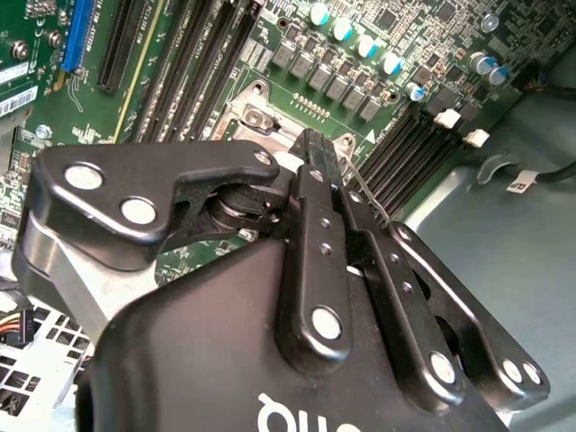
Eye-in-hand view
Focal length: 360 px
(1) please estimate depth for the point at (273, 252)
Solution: Around 3.4 inches.
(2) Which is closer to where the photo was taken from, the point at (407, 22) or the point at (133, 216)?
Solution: The point at (133, 216) sits closer.
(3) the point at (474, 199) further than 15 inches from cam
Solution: No.
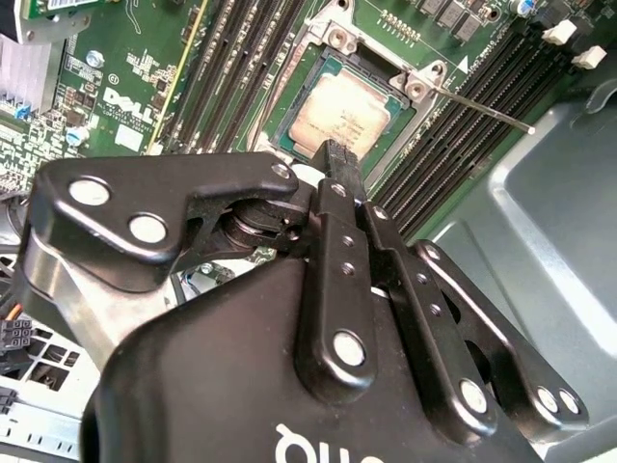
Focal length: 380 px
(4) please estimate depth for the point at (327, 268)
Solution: Around 3.3 inches.
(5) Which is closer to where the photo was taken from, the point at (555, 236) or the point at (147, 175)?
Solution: The point at (147, 175) sits closer.
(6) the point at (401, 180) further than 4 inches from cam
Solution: Yes.
